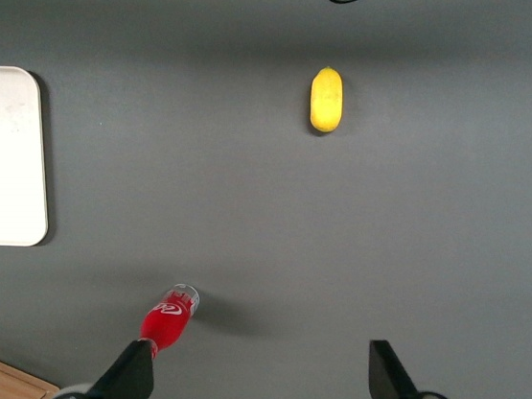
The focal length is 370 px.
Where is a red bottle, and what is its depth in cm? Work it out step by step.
Location: (163, 325)
Edge pixels: (154, 307), (181, 330)
Span in the image = √((181 - 154)² + (330 - 307)²) = 35 px
Physical span ≈ 4.8 cm
Depth = focal length × physical span / span in the image = 370 × 4.8 / 35 = 50.7 cm
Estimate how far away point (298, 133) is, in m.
0.564
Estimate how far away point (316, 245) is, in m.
0.590
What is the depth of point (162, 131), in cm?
56.2
